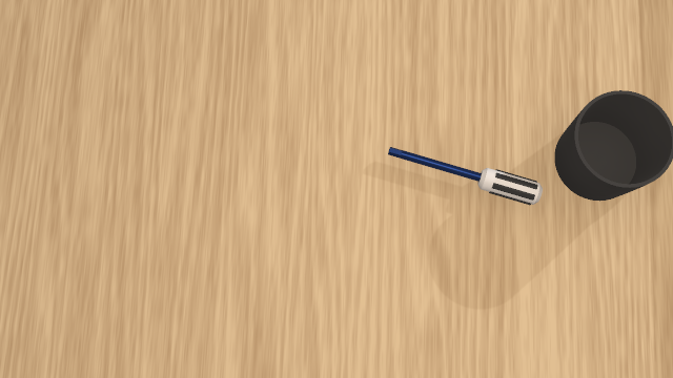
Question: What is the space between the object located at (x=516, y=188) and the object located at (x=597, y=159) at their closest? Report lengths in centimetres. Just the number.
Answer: 2.0

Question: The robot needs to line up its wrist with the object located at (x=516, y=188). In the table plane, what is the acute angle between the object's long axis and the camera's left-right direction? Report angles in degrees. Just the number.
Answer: 17

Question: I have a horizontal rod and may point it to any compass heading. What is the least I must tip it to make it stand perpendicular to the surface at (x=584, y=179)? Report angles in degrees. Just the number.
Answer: 2

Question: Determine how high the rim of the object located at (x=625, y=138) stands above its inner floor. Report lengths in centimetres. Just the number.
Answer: 5.9

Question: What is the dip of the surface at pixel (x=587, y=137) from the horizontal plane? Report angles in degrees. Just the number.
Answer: 0

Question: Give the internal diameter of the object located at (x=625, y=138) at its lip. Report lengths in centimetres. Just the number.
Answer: 6.7

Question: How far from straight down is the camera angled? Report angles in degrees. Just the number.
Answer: 12

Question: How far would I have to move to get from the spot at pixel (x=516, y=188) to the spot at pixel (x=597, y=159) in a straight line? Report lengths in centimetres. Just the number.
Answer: 7.5

